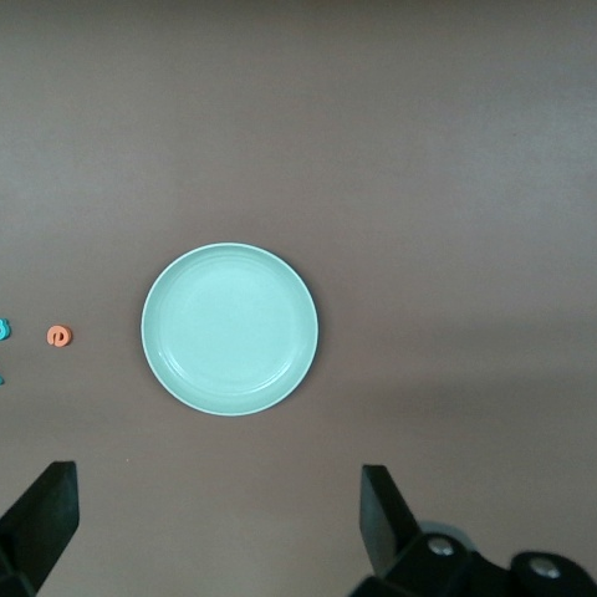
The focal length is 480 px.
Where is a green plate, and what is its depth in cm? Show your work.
Pixel: (229, 328)
Edges: (141, 329), (319, 329)
Apparent span = 319 - 141 = 178 px
Physical span ~ 20.1 cm
Depth = focal length * physical span / apparent span = 480 * 20.1 / 178 = 54.2 cm
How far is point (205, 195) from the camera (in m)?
0.547
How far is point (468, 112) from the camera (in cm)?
52.4
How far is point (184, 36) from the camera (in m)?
0.524
